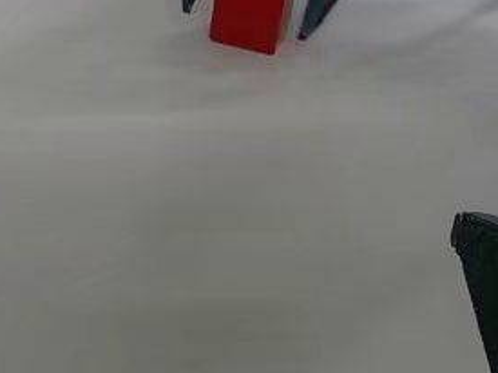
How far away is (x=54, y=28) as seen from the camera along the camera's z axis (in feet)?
1.042

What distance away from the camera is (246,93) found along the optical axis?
29.3cm

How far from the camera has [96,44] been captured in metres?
0.311

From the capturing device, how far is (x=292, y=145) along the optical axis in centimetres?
26.7

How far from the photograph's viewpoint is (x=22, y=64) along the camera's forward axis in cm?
29.0

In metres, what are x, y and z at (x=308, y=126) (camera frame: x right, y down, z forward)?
(0.022, -0.023, 0.280)

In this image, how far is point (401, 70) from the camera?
326 millimetres

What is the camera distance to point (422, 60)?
0.335 m

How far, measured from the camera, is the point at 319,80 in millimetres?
308

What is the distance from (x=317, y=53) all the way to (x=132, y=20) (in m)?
0.087

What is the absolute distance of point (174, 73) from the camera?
299 mm

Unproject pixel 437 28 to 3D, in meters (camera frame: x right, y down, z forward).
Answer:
(0.092, -0.079, 0.366)

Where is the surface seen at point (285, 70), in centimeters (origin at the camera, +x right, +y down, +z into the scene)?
(1.5, -5.0, 31.2)
